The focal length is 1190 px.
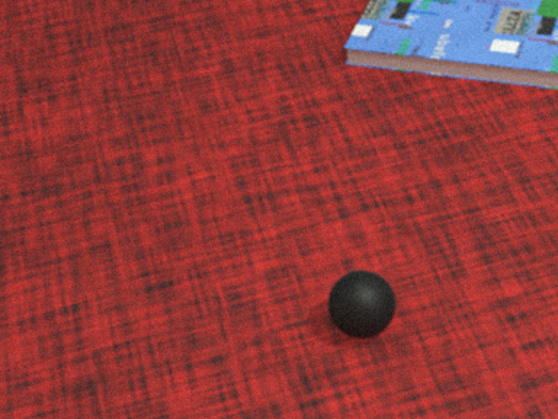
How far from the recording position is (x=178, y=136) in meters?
0.937

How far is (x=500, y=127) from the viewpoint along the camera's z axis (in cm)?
89.8

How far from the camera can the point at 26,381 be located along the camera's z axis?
0.762m

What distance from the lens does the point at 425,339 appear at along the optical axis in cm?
74.6

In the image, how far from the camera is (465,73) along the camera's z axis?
0.948 metres

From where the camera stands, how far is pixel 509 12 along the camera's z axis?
0.985 meters

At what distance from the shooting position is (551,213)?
819mm

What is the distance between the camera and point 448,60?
94.4 centimetres
